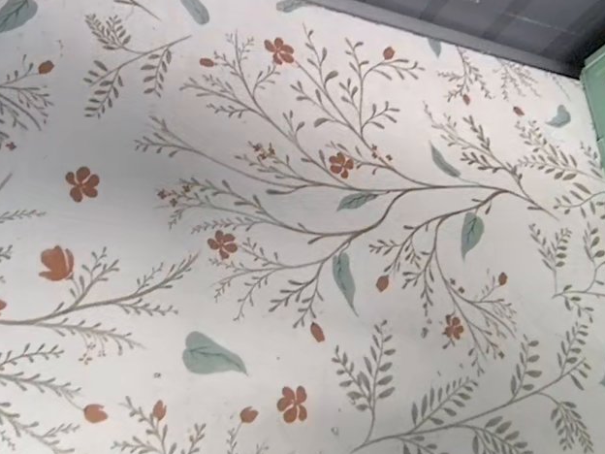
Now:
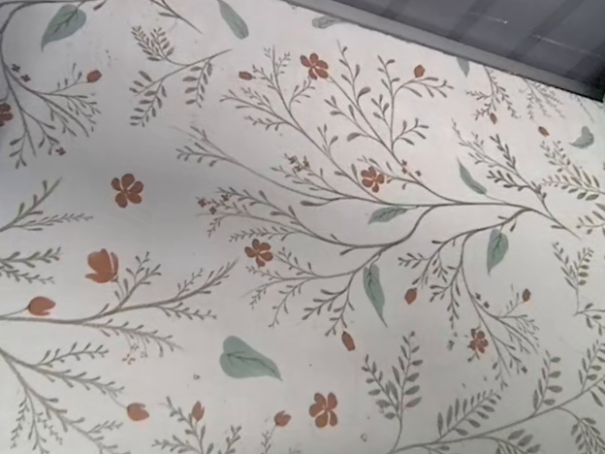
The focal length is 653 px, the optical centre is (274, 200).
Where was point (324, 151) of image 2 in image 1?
[290, 138]
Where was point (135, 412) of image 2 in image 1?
[92, 414]
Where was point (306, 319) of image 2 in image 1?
[273, 311]
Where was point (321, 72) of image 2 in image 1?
[286, 56]
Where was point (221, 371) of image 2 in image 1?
[184, 367]
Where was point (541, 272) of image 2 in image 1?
[518, 254]
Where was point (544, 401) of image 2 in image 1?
[522, 386]
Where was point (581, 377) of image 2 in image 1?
[560, 361]
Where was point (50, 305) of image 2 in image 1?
[1, 305]
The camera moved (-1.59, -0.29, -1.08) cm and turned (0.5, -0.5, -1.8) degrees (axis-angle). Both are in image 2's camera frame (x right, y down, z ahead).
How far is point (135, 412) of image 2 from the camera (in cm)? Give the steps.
Match in image 1: (92, 414)
Lens distortion: small, but non-square pixels can throw off triangulation
Depth ≈ 28.4 cm
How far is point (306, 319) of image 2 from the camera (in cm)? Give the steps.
Match in image 1: (273, 311)
Lens distortion: small, but non-square pixels can throw off triangulation
Depth ≈ 33.2 cm
